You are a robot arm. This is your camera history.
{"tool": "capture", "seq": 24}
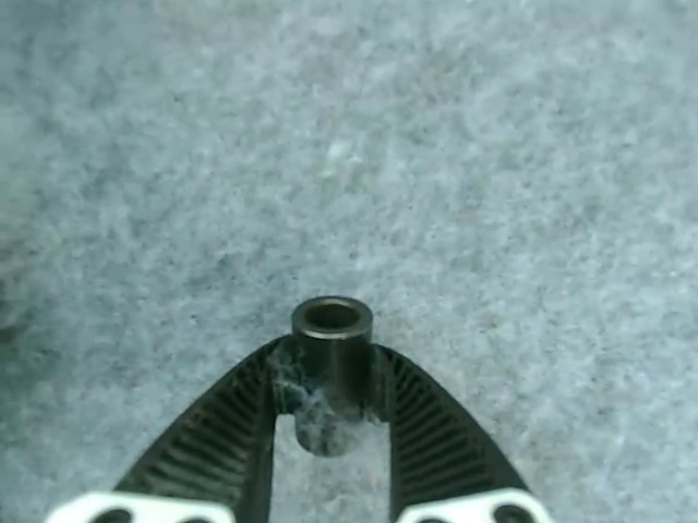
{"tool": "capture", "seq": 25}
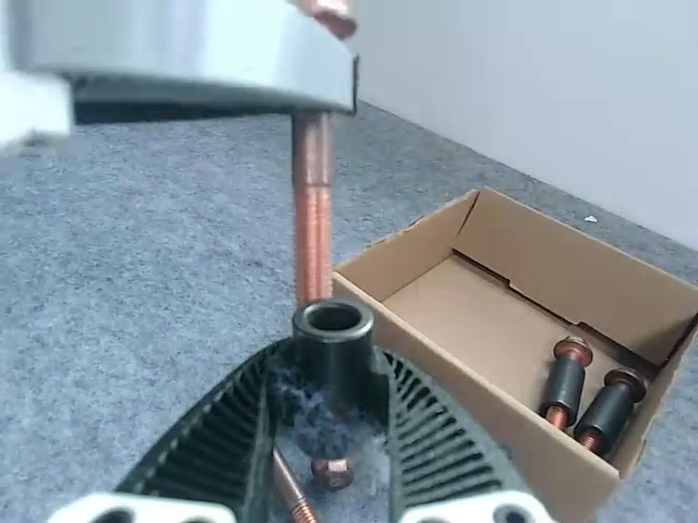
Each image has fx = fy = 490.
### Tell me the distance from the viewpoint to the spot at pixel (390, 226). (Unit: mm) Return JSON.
{"answer_mm": 386}

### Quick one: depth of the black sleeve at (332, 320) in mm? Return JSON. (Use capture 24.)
{"answer_mm": 115}

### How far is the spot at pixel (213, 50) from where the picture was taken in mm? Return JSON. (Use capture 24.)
{"answer_mm": 123}

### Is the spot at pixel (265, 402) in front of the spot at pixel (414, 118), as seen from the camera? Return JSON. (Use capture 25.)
{"answer": true}

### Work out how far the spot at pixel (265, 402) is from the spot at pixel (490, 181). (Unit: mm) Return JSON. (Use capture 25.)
{"answer_mm": 406}

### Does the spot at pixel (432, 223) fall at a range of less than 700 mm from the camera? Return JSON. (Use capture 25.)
{"answer": true}

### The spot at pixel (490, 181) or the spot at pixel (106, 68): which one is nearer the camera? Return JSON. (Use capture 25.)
{"answer": "spot at pixel (106, 68)"}

